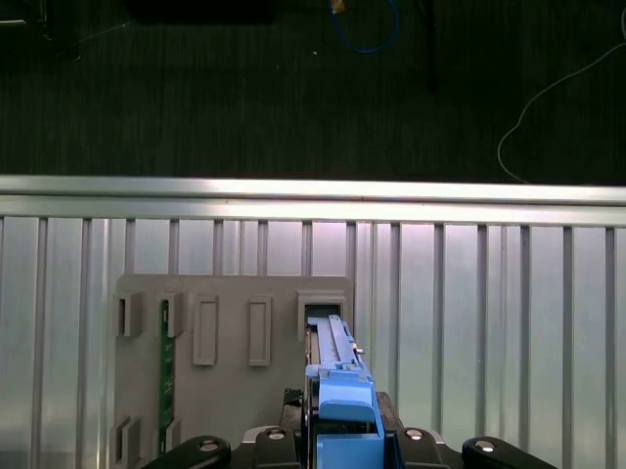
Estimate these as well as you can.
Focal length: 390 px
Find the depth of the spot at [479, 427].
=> It's roughly 34.8 centimetres from the lens.
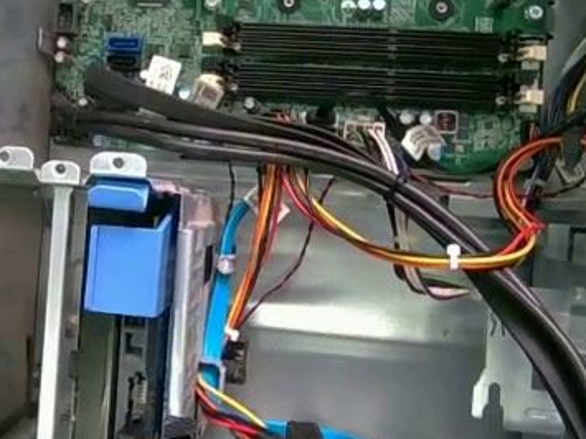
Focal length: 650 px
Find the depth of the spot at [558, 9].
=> It's roughly 34.0 centimetres from the lens.
